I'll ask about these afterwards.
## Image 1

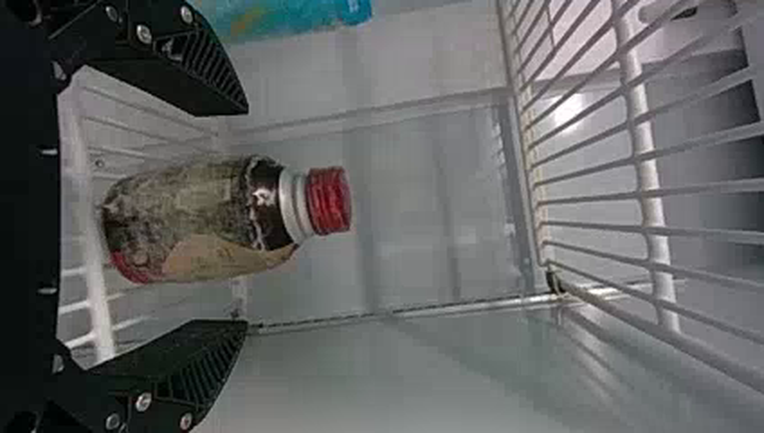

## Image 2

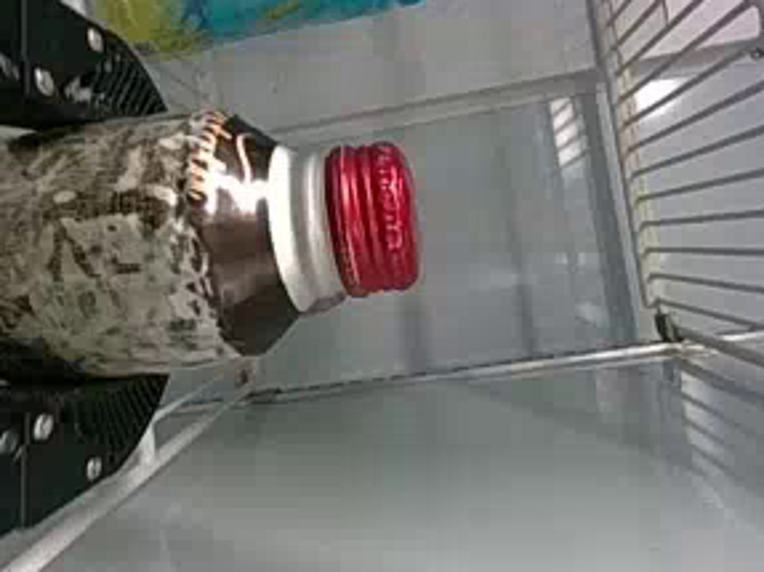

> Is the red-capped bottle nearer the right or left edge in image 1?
Left.
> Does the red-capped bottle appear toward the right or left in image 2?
Left.
